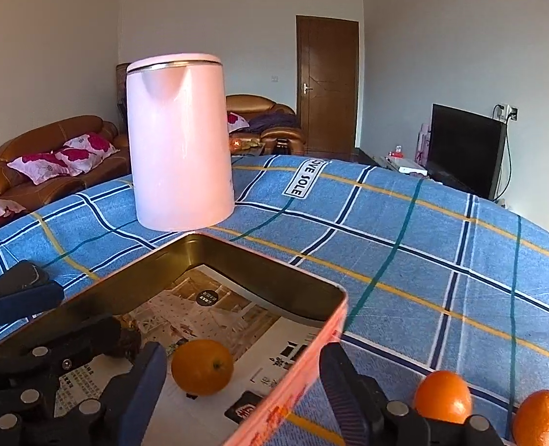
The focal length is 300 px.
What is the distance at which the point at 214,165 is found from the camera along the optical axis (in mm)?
357

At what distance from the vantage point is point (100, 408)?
0.199 feet

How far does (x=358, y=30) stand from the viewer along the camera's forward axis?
3.591 m

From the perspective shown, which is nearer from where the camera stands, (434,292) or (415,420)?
(415,420)

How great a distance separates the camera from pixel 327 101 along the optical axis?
4079 mm

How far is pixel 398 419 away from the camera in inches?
2.55

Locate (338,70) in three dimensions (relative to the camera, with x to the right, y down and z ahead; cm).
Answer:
(95.4, -221.4, 388.2)

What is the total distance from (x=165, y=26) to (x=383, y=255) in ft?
14.889

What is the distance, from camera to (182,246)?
252 millimetres

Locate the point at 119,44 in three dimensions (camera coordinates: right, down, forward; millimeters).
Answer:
(-2150, -2774, 3471)

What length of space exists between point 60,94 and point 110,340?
367.8cm

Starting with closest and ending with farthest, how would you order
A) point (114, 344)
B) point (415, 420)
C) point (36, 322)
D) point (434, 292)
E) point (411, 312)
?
point (415, 420)
point (114, 344)
point (36, 322)
point (411, 312)
point (434, 292)

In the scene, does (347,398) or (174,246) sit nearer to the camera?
(347,398)

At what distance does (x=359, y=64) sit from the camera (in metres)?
3.835

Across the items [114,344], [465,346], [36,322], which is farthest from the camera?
[465,346]

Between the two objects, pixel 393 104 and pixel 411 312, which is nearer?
pixel 411 312

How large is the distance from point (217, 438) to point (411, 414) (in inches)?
4.50

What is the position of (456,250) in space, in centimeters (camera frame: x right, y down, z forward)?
(21.4, 2.3, 30.6)

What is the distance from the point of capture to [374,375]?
0.177 m

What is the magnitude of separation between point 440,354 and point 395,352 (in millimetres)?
39

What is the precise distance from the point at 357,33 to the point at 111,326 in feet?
15.370

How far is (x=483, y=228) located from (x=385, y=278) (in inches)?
6.51

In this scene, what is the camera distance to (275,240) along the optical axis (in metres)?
0.338
